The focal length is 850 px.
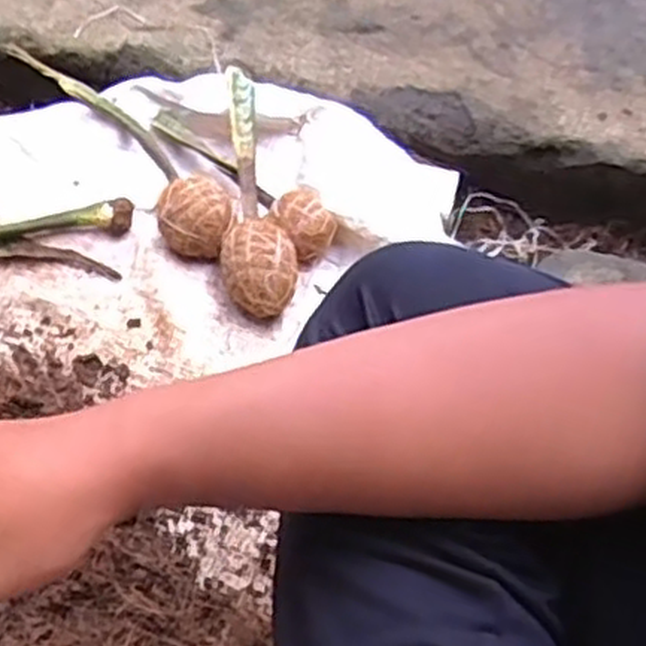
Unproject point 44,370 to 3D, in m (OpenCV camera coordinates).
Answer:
(-0.229, 0.040, 0.669)

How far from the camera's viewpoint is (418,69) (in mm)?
877

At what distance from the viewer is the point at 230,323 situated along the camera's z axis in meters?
0.713

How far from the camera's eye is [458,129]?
2.804 ft

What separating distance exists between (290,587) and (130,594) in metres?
0.195

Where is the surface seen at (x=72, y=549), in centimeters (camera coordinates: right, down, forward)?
(-10.5, 9.5, 33.9)

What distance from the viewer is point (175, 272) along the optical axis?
72.5 centimetres

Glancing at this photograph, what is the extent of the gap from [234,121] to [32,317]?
260 mm

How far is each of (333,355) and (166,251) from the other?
0.386 metres

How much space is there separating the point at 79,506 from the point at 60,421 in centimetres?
3.8

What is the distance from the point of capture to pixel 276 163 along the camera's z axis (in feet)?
2.703

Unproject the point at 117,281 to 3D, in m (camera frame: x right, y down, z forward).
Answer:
(-0.182, -0.036, 0.727)

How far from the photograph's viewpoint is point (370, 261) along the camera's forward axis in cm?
49.1

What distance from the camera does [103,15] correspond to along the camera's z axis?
2.936 ft

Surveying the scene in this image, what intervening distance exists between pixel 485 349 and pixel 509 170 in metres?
0.531

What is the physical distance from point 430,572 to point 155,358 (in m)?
0.365

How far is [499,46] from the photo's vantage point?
889 millimetres

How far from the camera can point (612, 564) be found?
16.96 inches
